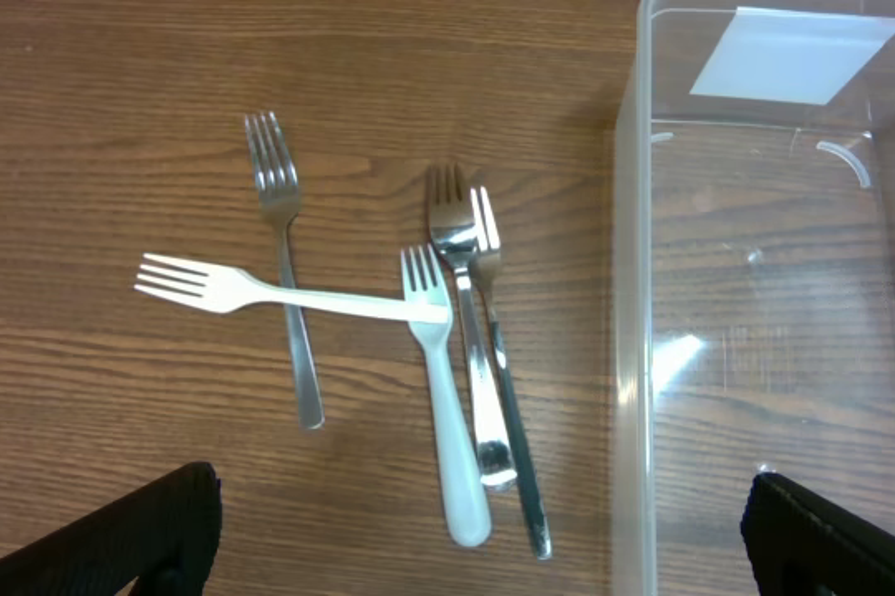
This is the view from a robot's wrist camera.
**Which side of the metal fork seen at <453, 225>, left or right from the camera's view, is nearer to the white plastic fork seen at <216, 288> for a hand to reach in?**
Left

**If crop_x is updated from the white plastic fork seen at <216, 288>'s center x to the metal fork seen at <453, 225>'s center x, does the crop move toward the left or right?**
Right

